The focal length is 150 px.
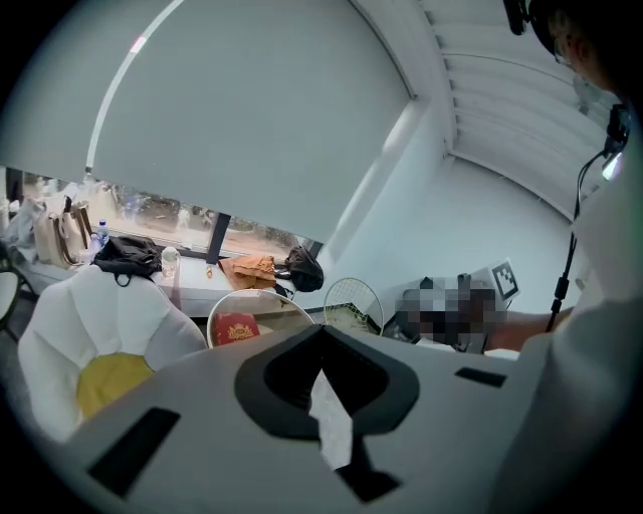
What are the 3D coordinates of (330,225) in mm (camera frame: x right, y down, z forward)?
(72, -264, 1385)

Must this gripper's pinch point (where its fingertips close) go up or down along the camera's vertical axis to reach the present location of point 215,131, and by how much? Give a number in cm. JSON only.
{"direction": "up", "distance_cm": 65.2}

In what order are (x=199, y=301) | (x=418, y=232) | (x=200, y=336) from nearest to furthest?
(x=200, y=336)
(x=199, y=301)
(x=418, y=232)

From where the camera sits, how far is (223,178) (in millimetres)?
682

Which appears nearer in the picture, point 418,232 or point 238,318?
point 238,318

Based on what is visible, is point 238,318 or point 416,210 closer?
point 238,318

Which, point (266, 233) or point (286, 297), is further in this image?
point (266, 233)

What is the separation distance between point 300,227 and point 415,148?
134.6 cm

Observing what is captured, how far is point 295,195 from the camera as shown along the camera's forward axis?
1.01 metres

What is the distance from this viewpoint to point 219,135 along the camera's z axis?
0.55m

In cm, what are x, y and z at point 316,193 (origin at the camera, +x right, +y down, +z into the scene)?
(-4.0, -46.1, 110.4)

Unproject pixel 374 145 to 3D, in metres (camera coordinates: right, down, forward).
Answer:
(0.466, -0.978, 1.150)

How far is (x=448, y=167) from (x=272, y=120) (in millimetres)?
2317

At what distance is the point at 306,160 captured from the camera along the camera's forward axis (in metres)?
0.91

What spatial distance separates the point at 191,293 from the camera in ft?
2.27

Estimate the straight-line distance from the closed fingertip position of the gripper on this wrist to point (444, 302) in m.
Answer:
0.19

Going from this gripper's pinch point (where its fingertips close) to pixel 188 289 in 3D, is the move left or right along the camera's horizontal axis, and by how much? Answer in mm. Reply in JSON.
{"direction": "left", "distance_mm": 753}

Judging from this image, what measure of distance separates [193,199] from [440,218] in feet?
8.01

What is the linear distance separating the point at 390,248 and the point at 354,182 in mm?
1144

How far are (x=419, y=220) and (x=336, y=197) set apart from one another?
4.317ft

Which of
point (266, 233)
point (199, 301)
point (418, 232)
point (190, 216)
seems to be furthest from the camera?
point (418, 232)

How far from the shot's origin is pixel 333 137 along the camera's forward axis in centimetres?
90.5

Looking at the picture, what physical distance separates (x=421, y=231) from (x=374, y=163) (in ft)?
3.65

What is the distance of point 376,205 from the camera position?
49.76 inches

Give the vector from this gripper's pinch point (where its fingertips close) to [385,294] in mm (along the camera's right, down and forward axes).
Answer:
(862, 514, 1854)

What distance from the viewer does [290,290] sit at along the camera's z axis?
1171 millimetres

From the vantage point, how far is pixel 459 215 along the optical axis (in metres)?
1.50
